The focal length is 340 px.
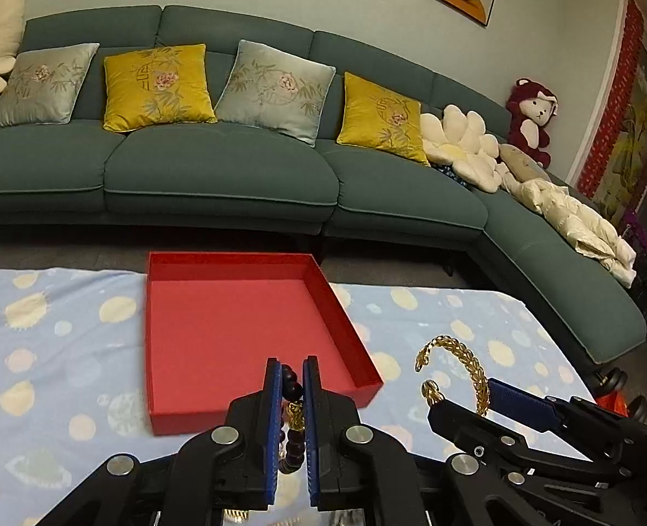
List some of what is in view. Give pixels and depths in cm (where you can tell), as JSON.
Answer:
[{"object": "empty red tray", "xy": [234, 326], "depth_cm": 41.6}, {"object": "teal sofa", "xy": [212, 174], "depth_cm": 89.2}, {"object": "dark bead bracelet", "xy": [290, 433]}, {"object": "wide gold cuff bangle", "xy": [457, 366]}]

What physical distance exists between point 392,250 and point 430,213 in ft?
1.321

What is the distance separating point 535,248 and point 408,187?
54.7cm

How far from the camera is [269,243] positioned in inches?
51.97

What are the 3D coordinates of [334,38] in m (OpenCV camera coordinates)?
(0.076, -1.081, 1.376)

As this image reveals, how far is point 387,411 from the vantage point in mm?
373

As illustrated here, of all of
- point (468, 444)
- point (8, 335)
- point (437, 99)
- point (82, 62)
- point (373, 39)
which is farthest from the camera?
point (437, 99)

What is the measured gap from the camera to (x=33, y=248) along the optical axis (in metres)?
0.896

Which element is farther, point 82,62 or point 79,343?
point 82,62

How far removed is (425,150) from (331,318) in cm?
122.9

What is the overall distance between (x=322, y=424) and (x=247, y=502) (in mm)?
29

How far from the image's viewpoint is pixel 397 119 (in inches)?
54.21

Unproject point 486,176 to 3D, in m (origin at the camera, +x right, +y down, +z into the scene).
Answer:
(0.812, -0.436, 1.510)

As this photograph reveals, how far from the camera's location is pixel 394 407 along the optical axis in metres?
0.381

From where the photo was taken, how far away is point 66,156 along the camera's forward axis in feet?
2.423

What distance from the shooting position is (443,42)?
5.165ft

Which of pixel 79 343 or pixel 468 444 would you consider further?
pixel 79 343

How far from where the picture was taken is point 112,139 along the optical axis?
2.911ft
